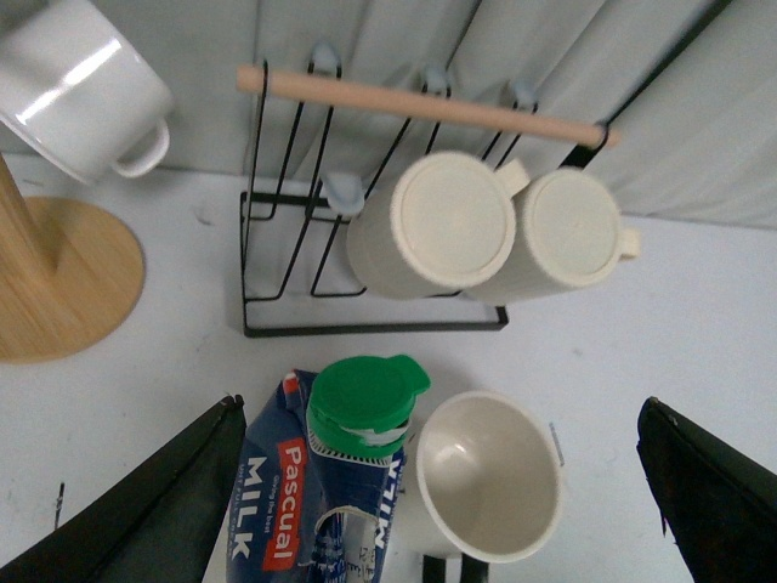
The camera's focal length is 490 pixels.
### Is the small white mug at 571,243 rightward of where the gripper currently is? (Y/N)
Y

### Sideways move to line up with the cup at 81,97, please.
15.3cm to the left

### Are the gripper and the green cap at 362,400 aligned to within 1cm? (Y/N)
N

### Based on the wrist camera, what up or down move of the end effector aligns it with the cup at 81,97?
3.8cm up

### how far forward must the claw go to be level with the cup at 81,97
16.6cm

### What's the depth to the green cap at 362,400?
13.9cm

